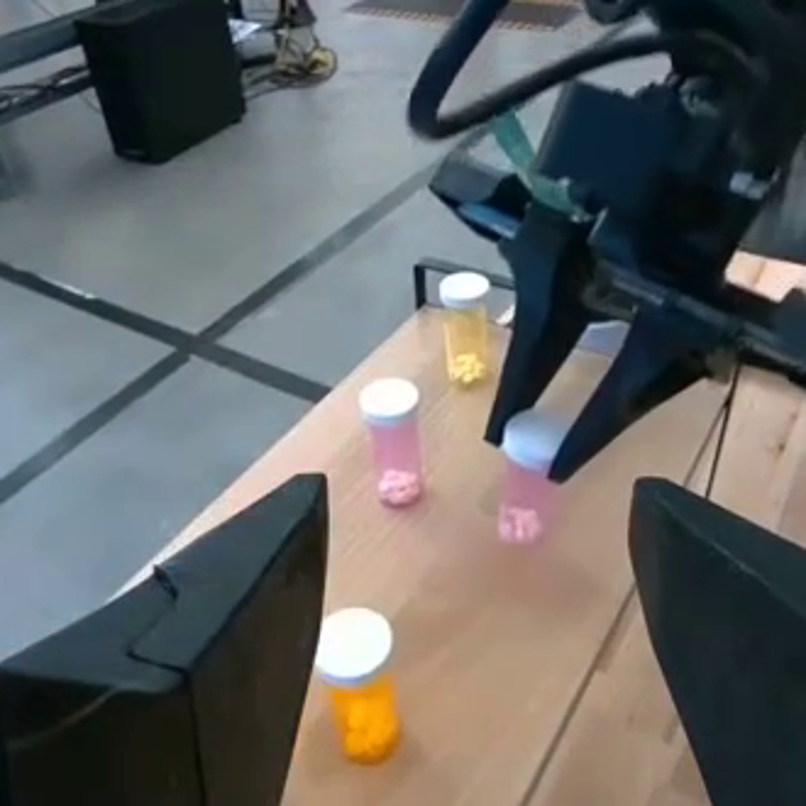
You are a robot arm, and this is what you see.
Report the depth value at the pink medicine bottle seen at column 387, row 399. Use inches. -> 13.9 in or so.
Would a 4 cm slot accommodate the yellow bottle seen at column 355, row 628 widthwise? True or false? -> True.
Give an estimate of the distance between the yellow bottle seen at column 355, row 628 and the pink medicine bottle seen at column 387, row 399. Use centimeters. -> ~11.7 cm
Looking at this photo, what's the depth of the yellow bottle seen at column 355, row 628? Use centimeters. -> Roughly 26.1 cm from the viewpoint.
